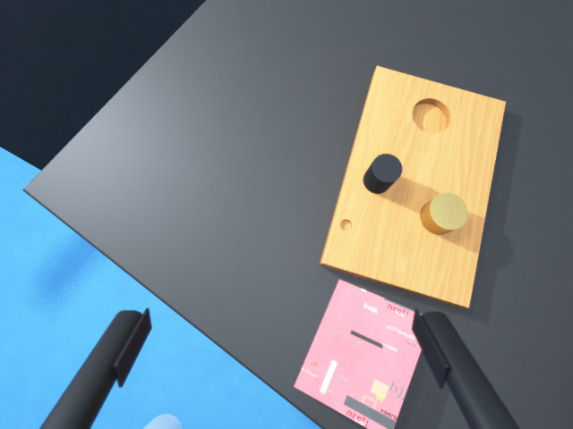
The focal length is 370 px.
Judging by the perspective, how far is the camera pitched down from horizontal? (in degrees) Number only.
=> 76
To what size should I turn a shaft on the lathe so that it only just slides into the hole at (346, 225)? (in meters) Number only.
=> 0.010
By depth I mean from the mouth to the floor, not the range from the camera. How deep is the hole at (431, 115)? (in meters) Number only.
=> 0.009
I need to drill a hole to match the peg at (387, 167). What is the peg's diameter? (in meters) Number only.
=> 0.023
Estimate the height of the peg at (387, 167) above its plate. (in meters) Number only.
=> 0.029
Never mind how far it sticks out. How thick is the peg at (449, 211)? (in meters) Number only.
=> 0.029
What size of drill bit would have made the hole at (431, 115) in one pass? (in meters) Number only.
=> 0.033
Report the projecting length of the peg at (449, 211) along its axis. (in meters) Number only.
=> 0.020
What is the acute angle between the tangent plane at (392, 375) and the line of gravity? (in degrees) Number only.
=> 71
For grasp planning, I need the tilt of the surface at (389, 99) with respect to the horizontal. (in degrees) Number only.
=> 0
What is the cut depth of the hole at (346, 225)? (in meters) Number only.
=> 0.003
